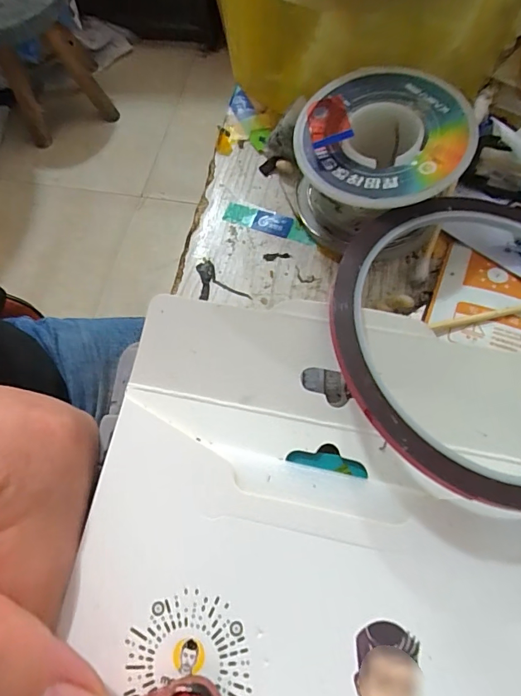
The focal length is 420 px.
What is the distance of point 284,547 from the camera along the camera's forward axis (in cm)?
10.7

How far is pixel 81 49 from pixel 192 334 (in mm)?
1446

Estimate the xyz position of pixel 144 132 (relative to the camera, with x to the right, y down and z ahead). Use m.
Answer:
(-0.363, -0.677, 1.316)

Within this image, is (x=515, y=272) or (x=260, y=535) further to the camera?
(x=515, y=272)

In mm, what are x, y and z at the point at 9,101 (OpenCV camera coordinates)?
(-756, -739, 1261)

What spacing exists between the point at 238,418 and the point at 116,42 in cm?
171.0

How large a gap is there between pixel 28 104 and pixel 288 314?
1.46 metres

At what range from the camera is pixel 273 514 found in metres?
0.11

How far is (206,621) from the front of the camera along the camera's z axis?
4.02 inches

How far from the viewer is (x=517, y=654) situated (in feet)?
0.31

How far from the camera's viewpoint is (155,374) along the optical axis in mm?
124

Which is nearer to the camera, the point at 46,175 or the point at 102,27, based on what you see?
the point at 46,175

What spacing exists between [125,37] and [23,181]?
0.61m

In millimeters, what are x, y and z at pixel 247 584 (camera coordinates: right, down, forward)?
(-3, 59, 104)

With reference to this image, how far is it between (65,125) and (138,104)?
0.782 ft

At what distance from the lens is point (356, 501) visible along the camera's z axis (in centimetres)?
11.0

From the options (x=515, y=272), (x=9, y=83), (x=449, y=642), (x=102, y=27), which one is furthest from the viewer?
(x=102, y=27)

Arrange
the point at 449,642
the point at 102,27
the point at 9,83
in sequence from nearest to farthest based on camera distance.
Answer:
1. the point at 449,642
2. the point at 9,83
3. the point at 102,27

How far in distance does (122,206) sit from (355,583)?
4.048 ft

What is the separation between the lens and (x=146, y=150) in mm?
1322

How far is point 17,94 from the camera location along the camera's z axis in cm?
121.8

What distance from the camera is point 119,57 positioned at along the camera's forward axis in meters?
1.45

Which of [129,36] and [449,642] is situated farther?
[129,36]
